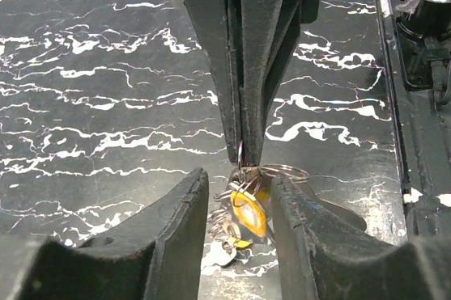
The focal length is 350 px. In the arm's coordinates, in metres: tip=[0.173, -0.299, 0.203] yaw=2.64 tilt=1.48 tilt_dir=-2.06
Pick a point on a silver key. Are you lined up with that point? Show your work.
Silver key: at (220, 256)
Going straight down, the gripper lands at: (244, 199)
Gap right in the image ≈ -0.042 m
Gap up in the image ≈ 0.018 m (measured parallel to the ground, though from here the point appears below the landing spot)
Image right, in the arm's axes = (cos(yaw), sin(yaw)) = (cos(2.64), sin(2.64)) = (-0.877, 0.481)
Image up, in the arm's axes = (-sin(yaw), cos(yaw)) = (-0.481, -0.877)
Move = gap right · image right + gap up · image up = -0.042 · (-0.877, 0.481) + 0.018 · (-0.481, -0.877) = (0.028, -0.036) m
Target = tip + move = (0.173, -0.299) + (0.028, -0.036) = (0.201, -0.335) m
Distance to move = √(0.028² + (-0.036)²) = 0.046 m
Lined up (within 0.02 m)? 0.046 ≥ 0.02, so no
